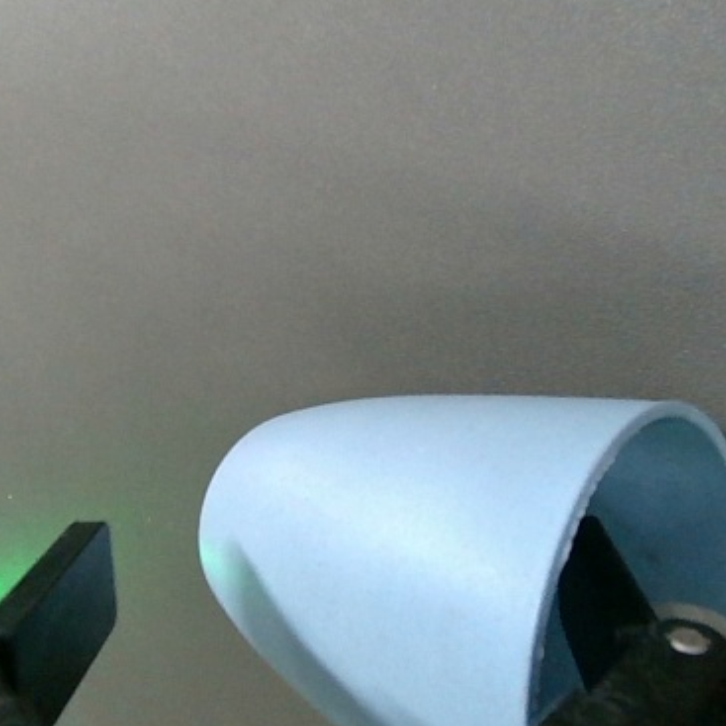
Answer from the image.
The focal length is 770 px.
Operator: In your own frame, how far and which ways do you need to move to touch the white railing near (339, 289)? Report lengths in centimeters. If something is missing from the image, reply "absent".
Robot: absent
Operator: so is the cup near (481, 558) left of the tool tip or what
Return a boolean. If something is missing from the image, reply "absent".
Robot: false
